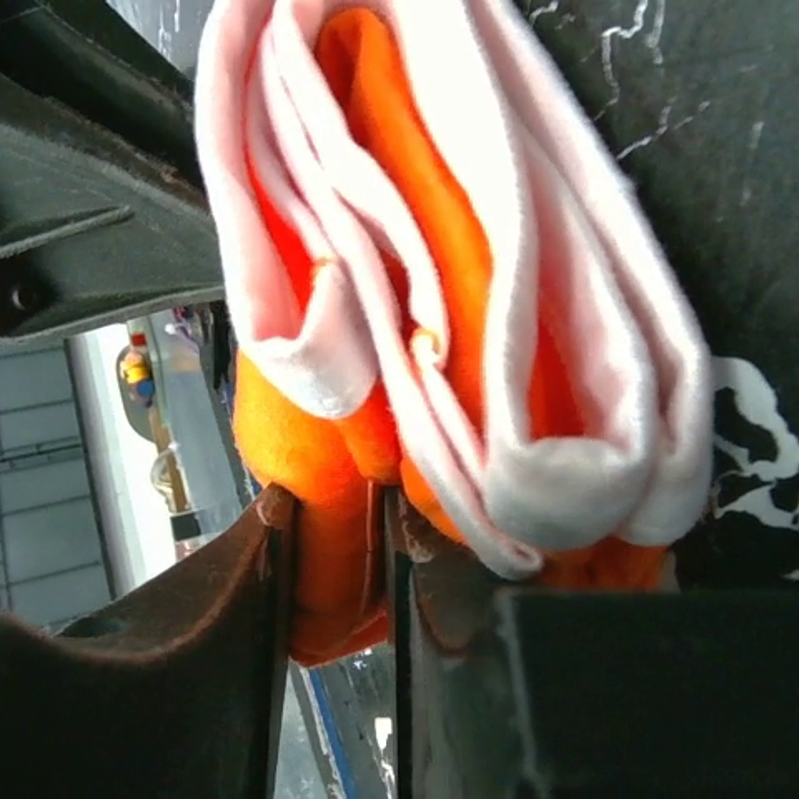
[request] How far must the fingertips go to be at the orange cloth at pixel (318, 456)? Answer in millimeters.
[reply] 32 mm
